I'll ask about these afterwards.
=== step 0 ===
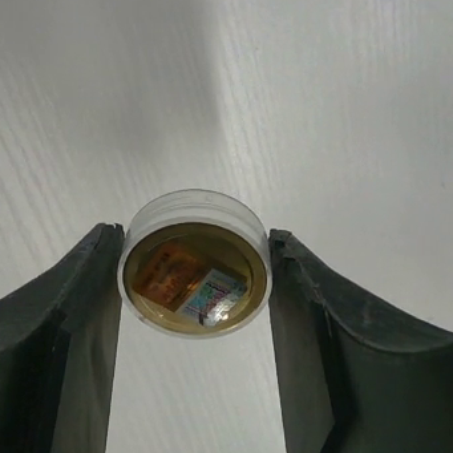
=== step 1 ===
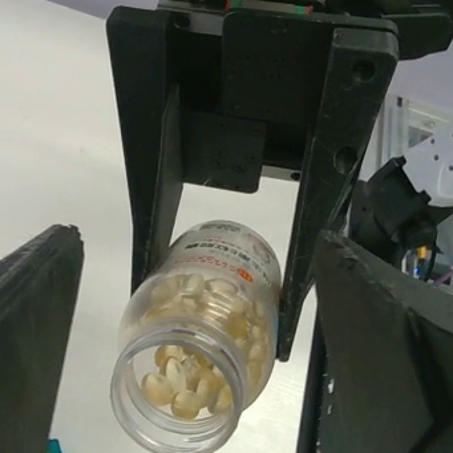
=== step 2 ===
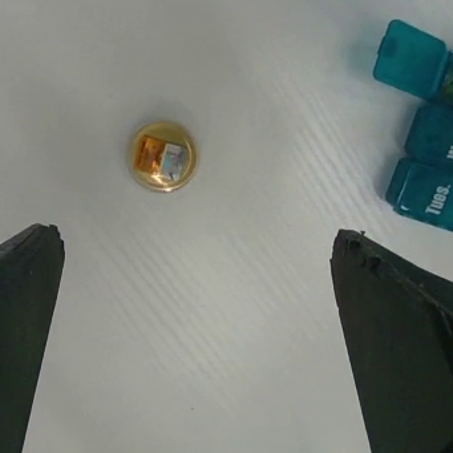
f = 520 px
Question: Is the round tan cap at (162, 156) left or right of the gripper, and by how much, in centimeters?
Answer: left by 1.9

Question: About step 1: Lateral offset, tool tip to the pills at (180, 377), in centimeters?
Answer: left by 0.4

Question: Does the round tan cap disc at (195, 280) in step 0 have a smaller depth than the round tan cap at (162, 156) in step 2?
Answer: yes

